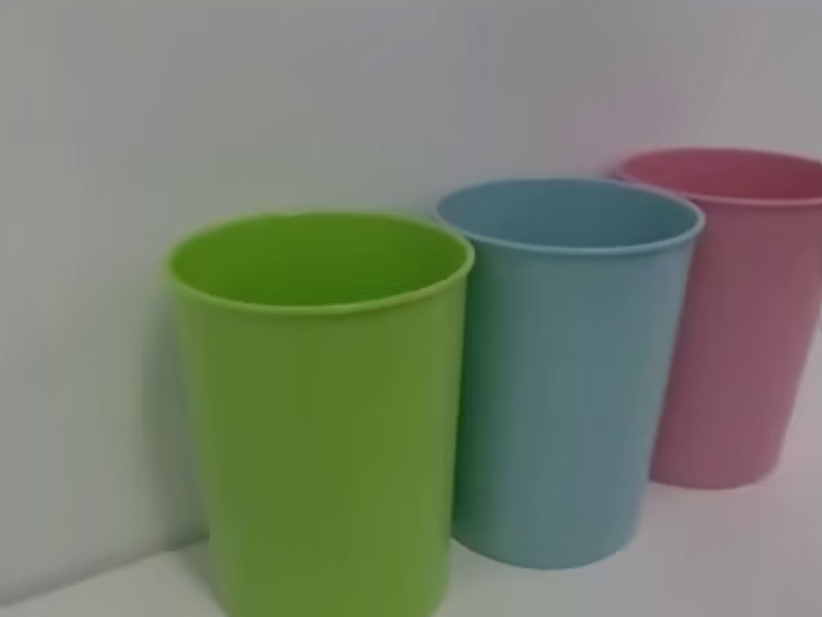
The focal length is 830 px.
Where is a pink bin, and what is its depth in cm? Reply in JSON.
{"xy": [740, 321], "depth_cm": 57.0}
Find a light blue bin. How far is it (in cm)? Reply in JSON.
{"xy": [566, 376], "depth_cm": 49.1}
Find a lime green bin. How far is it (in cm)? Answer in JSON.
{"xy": [320, 437], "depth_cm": 41.8}
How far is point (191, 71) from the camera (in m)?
0.46
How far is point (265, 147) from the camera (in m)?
0.50
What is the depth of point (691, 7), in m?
0.61
